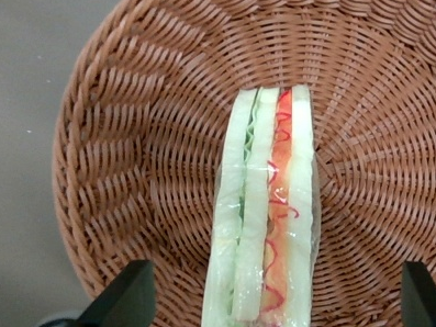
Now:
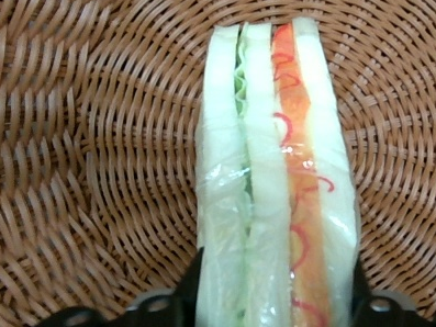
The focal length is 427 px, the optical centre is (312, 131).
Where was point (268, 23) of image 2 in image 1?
[277, 87]
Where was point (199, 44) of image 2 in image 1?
[228, 102]
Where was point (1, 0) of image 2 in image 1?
[97, 85]
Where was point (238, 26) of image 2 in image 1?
[256, 91]
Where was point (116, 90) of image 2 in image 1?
[170, 135]
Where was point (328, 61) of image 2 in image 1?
[323, 111]
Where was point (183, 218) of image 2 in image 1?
hidden
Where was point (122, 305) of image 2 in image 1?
[179, 288]
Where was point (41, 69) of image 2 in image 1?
[120, 125]
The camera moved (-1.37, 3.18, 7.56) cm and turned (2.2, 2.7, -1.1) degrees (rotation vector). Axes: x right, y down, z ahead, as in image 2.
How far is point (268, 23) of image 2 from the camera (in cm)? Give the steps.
Match in image 1: (277, 87)
Lens distortion: small
Without the rotation = (277, 87) rotated by (-2.2, -2.7, 1.1) degrees = (257, 102)
Shift in y = 102 - 23 = 79 px
Pixels from centre = 102 - 131 = -29 px
Depth = (focal length * move down - pixels from centre * move ahead) / shift = (427 * 3.18 - (-29) * 7.56) / 79 = (1357.86 - (-219.24)) / 79 = 1577.1 / 79 = 20.0 cm
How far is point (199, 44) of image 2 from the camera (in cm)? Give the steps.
Match in image 1: (228, 102)
Lens distortion: small
Without the rotation = (228, 102) rotated by (-2.2, -2.7, 1.1) degrees = (207, 116)
Shift in y = 116 - 44 = 72 px
Pixels from centre = 116 - 131 = -15 px
Depth = (focal length * move down - pixels from centre * move ahead) / shift = (427 * 3.18 - (-15) * 7.56) / 72 = (1357.86 - (-113.4)) / 72 = 1471.26 / 72 = 20.4 cm
